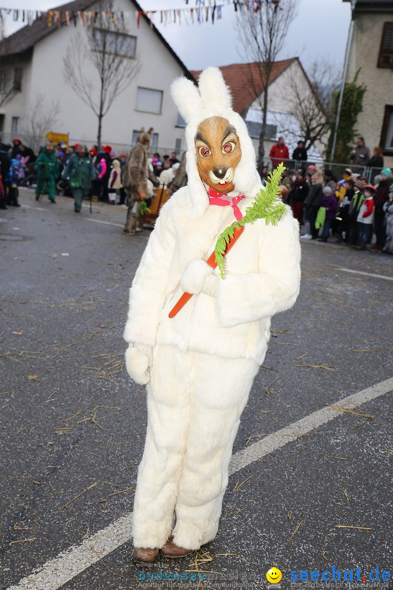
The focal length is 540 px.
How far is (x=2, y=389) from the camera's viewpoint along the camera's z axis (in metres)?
4.23

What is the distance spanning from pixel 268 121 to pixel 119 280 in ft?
91.5

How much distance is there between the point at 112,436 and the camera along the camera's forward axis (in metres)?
3.69

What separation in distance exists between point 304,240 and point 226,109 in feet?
39.5

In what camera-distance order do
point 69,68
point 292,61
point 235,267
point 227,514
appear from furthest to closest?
point 292,61, point 69,68, point 227,514, point 235,267

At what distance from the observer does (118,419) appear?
3930 millimetres

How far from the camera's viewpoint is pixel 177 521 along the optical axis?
2631mm

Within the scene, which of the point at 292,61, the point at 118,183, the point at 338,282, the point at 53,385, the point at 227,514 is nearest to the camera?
the point at 227,514

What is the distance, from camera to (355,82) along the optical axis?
2180 cm

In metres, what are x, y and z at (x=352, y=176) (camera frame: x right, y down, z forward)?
(4.30, -3.26, 14.92)

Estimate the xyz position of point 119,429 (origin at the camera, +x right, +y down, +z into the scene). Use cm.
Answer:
(-54, 94, 380)

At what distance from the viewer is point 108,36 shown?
27828mm

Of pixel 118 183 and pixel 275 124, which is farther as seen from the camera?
pixel 275 124

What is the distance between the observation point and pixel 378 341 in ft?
20.5

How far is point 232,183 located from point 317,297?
18.9 feet

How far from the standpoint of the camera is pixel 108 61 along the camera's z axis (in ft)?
90.7

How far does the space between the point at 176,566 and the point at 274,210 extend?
172 cm

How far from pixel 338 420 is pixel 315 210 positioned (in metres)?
10.8

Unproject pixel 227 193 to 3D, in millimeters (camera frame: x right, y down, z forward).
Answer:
(146, -482, 2561)

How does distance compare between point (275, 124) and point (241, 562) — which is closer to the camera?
point (241, 562)

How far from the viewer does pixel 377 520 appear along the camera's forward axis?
120 inches

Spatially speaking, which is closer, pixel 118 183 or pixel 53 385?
pixel 53 385

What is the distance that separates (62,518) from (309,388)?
256cm
